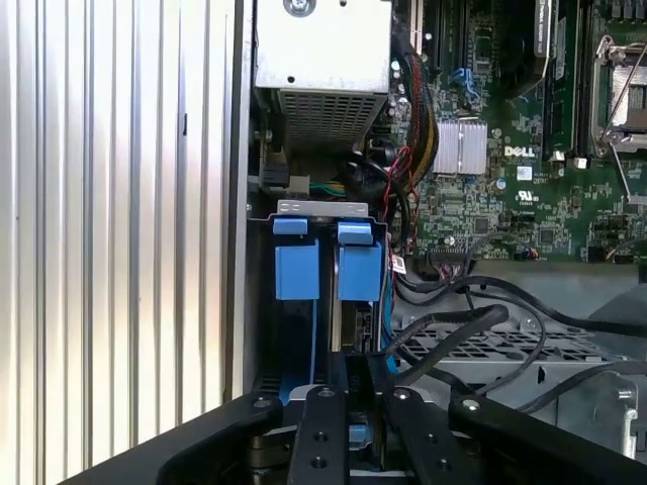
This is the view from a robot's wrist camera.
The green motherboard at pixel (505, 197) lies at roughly 34 cm from the camera.
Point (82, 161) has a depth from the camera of 33 cm.
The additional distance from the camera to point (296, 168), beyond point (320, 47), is 14 cm.
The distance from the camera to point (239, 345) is 18 cm.
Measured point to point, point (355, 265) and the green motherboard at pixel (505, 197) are 20 cm apart.
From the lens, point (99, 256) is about 34 cm away.
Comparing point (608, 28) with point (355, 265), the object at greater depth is point (608, 28).
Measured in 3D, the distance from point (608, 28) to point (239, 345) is 39 cm.
